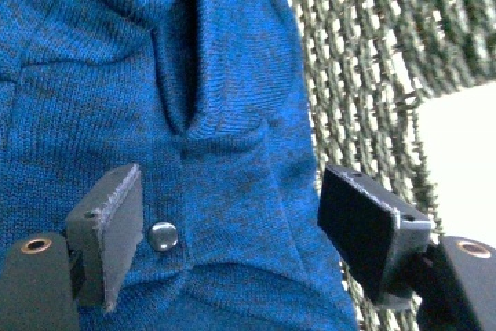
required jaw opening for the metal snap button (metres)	0.011
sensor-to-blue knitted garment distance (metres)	0.114
